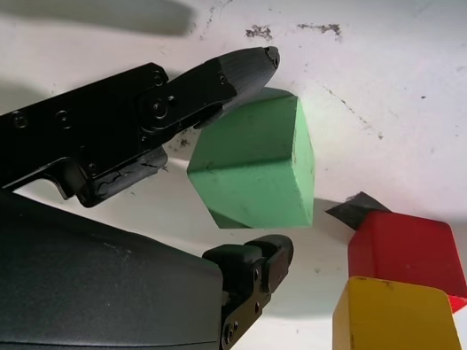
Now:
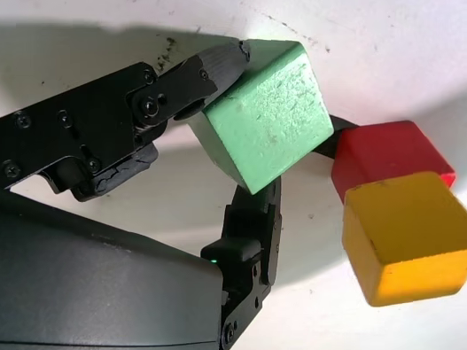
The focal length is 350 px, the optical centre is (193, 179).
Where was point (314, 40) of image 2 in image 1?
[369, 124]
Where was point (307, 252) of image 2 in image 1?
[304, 298]
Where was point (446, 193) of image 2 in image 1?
[448, 319]
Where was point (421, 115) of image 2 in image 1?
[461, 223]
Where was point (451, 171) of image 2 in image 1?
[466, 296]
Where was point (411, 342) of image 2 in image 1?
out of view
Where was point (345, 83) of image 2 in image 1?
[388, 171]
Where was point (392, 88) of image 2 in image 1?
[437, 189]
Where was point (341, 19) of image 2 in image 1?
[404, 114]
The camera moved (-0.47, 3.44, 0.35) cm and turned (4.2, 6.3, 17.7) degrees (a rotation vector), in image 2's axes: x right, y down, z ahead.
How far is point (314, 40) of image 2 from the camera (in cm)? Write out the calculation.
In image 1: (369, 124)
Lens distortion: small
Corrected for the turn = (369, 124) rotated by (-4.2, -6.3, -17.7) degrees = (302, 109)
Parallax in y = 109 - 40 = 69 px
Pixels from centre = 109 - 179 = -70 px
Depth = (focal length · move down - pixels from centre · move ahead) / parallax = (350 · 3.44 - (-70) · 0.35) / 69 = (1204 - (-24.5)) / 69 = 1228.5 / 69 = 17.8 cm
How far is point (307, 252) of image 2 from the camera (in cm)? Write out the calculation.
In image 1: (304, 298)
Lens distortion: small
Corrected for the turn = (304, 298) rotated by (-4.2, -6.3, -17.7) degrees = (300, 289)
Parallax in y = 289 - 252 = 37 px
Pixels from centre = 289 - 179 = 110 px
Depth = (focal length · move down - pixels from centre · move ahead) / parallax = (350 · 3.44 - 110 · 0.35) / 37 = (1204 - 38.5) / 37 = 1165.5 / 37 = 31.5 cm
